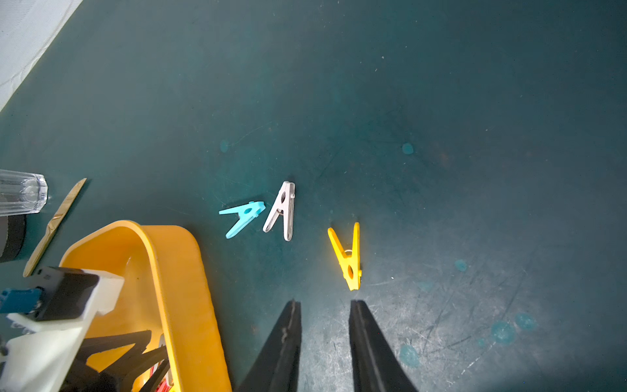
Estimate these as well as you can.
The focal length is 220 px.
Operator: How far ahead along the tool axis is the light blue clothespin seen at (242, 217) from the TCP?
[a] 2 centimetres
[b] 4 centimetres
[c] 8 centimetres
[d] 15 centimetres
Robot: d
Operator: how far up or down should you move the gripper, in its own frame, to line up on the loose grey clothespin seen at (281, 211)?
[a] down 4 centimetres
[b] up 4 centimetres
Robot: a
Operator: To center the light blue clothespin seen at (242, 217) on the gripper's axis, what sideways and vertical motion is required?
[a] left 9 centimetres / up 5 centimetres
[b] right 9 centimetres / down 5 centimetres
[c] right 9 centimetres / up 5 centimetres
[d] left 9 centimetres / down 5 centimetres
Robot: d
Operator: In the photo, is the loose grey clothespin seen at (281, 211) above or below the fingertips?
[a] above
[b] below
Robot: a
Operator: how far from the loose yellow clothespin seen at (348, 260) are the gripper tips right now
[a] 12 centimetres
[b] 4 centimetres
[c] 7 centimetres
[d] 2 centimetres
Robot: a
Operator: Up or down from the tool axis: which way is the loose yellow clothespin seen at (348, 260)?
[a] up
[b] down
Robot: b
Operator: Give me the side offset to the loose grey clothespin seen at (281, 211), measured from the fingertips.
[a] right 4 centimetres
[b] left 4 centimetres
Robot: b
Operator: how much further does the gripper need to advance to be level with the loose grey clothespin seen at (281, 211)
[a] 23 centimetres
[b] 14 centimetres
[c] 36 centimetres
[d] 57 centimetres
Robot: b
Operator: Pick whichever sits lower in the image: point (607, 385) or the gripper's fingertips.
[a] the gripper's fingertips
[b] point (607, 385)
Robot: b
